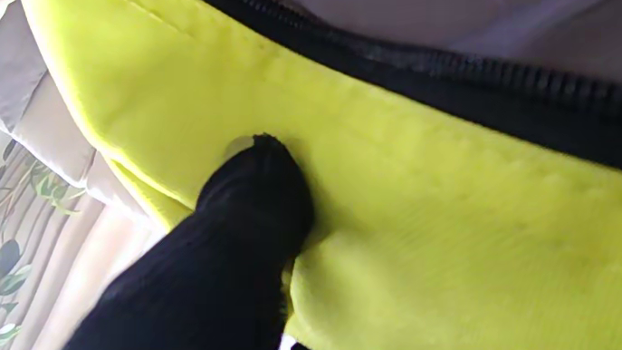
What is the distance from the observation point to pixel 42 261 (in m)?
0.679

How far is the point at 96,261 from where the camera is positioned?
644 millimetres

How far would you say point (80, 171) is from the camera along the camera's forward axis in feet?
2.229

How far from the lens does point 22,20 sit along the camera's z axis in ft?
2.600

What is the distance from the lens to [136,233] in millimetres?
630

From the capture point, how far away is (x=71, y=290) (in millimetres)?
650

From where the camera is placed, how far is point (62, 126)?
2.335 ft
